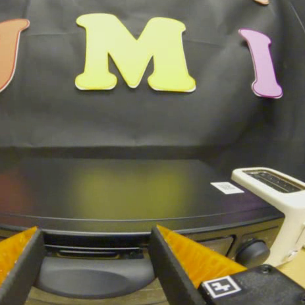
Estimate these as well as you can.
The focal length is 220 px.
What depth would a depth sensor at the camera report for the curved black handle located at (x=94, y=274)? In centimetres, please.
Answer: 11.1
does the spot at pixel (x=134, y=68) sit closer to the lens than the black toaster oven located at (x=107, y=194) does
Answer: no
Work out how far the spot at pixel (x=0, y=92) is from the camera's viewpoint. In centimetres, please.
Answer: 45.6
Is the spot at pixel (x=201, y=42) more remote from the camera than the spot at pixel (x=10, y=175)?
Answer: yes
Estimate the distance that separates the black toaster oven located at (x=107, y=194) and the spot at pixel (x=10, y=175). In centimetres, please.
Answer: 14.2
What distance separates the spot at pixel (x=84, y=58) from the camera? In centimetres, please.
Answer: 52.0
